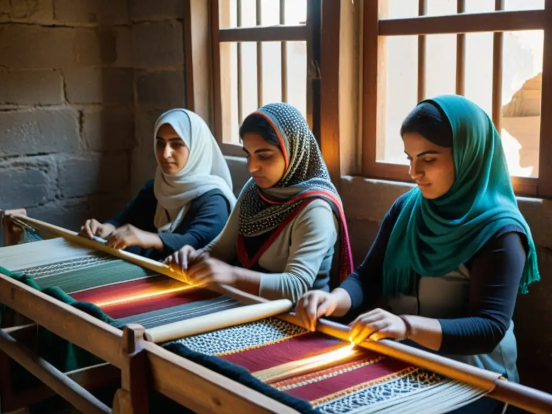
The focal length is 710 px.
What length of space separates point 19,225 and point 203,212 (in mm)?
843

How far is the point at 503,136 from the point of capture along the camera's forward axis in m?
2.62

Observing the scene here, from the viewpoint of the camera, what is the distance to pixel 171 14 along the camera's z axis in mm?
3777

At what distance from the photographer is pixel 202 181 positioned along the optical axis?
3111mm

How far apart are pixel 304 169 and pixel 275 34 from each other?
3.48 ft

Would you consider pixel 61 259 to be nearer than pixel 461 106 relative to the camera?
No

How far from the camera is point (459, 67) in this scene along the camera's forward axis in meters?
2.63

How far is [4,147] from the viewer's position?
3.72m

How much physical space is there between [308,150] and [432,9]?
809 millimetres

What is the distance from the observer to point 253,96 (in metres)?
3.69

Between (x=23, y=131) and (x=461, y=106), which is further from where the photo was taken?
(x=23, y=131)

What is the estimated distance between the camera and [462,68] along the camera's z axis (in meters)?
2.62

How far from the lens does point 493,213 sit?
188 centimetres

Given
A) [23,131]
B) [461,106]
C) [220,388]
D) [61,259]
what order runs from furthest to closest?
[23,131]
[61,259]
[461,106]
[220,388]

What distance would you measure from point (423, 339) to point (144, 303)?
2.59 ft

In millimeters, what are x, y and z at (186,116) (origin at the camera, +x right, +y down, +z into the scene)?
(-400, -403, 3158)

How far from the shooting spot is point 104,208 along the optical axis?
164 inches

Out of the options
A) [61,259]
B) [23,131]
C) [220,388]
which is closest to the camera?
[220,388]

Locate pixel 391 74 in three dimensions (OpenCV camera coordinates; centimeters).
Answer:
(49, -56, 298)

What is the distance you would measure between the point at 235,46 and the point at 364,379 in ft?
8.52

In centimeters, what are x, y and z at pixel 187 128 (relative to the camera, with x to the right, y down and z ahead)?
(-39, -35, 312)

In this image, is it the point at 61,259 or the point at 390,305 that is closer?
the point at 390,305

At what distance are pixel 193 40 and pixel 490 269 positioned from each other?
233 centimetres
